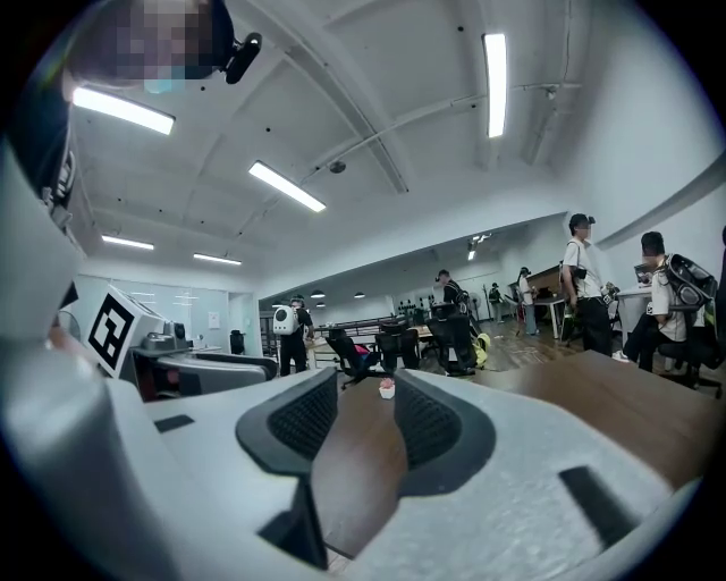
Please estimate how far the spot at [439, 259] lies from the spot at [445, 174]. In metres, please. A rough figure will do.
Answer:
2.7 meters
How far into the scene is the spot at [467, 174], counting from the camera in metres? A rough figure will do.
Answer:
2.5 meters
The spot at [464, 141] — depth in metres? A rough figure will do.
Answer:
2.0 meters
What depth does the camera see the spot at [439, 259] at in metres? A rough figure will do.
Answer:
4.9 meters
For the spot at [420, 268] and the spot at [319, 278], how much farther from the camera is the first in metres? A rough figure will do.
Answer:
0.8 meters
Is the spot at [344, 235] more remote from the camera than the spot at [445, 174]?
Answer:
yes
how far apart the spot at [344, 235] and the spot at [420, 268]
In metres, please. A rough figure will do.
Answer:
2.5 meters
If you measured straight from the spot at [319, 278] to the spot at [467, 174] with a ruler, what would you get in metres? A rough figure will do.
Answer:
3.8 meters
